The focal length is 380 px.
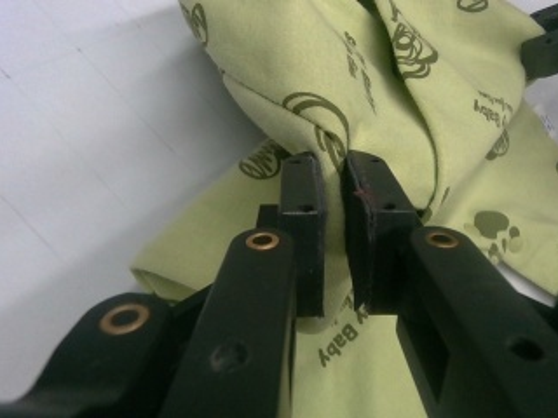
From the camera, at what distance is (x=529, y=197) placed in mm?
211

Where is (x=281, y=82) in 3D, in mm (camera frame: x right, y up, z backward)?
(1, 37, -112)

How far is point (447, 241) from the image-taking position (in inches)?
3.03

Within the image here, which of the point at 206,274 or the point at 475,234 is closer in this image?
the point at 206,274

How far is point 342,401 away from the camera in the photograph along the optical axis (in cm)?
14.8

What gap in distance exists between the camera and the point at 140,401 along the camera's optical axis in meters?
0.054

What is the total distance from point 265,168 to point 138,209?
5.5 centimetres

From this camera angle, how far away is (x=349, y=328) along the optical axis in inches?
6.15

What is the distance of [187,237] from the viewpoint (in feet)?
0.487

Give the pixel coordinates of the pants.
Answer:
(429, 96)

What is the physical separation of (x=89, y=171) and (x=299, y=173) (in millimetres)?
98

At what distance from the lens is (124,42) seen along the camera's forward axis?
0.183 metres

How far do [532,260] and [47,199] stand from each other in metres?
0.230

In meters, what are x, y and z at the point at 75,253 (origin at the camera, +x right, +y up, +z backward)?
(-0.074, -0.016, -0.146)

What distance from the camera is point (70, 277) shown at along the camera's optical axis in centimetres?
14.3

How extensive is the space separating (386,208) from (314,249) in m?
0.019

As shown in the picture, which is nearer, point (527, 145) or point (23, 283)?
point (23, 283)
